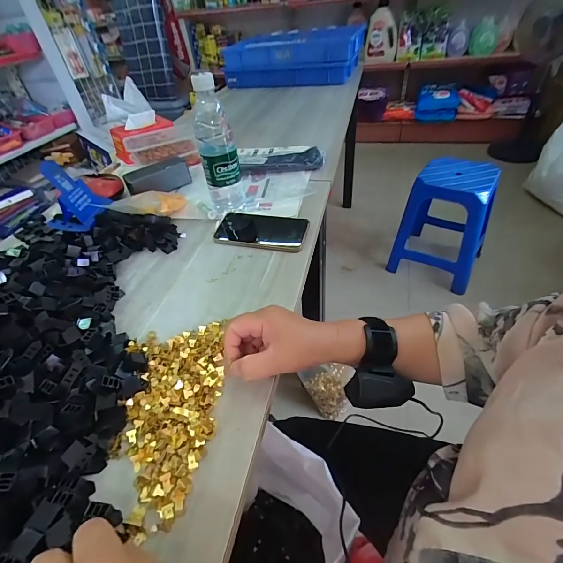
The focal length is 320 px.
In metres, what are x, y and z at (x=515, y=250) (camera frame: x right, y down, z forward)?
(1.183, -0.155, 1.622)

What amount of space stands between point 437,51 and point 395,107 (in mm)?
454

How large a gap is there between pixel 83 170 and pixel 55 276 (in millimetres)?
1774

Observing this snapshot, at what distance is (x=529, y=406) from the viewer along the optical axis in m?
0.226

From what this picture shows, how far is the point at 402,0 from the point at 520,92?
1005mm

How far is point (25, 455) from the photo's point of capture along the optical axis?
0.918ft

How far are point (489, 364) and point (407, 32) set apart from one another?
81.07 inches

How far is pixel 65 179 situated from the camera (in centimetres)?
54.2

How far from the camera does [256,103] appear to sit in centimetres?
112.8

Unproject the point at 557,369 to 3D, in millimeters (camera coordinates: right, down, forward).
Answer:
(190, 61, 222)

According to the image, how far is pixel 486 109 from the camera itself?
2.005 meters

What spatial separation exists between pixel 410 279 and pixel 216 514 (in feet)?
4.379

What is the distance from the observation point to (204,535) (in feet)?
0.862

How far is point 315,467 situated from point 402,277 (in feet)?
3.716

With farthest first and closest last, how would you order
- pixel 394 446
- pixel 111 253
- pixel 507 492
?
pixel 394 446
pixel 111 253
pixel 507 492

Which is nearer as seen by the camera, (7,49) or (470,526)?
(470,526)

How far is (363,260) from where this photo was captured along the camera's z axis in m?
1.600

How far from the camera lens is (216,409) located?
1.115ft

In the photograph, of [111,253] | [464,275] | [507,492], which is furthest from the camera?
[464,275]

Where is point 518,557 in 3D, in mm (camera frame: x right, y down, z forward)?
(141, 164, 191)

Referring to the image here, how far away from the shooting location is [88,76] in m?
1.921

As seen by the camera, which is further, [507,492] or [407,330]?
[407,330]

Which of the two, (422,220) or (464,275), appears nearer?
(464,275)
